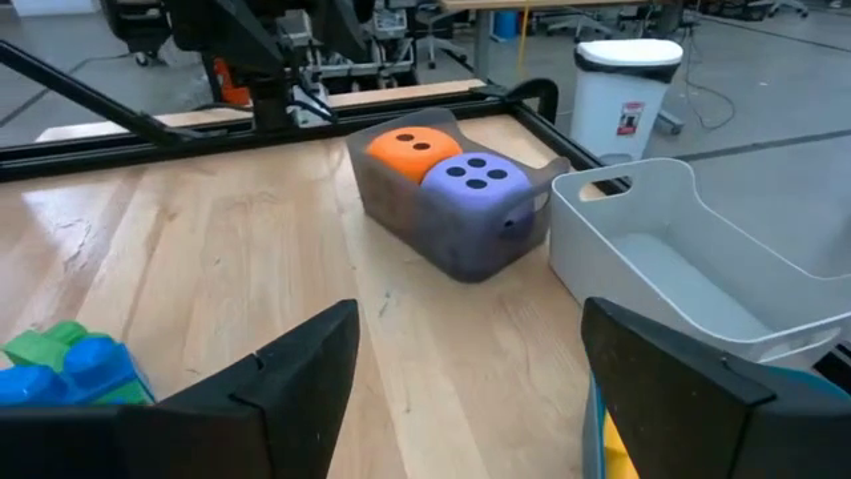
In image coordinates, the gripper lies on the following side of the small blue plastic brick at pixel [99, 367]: right.
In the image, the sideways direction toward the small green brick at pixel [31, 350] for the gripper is left.
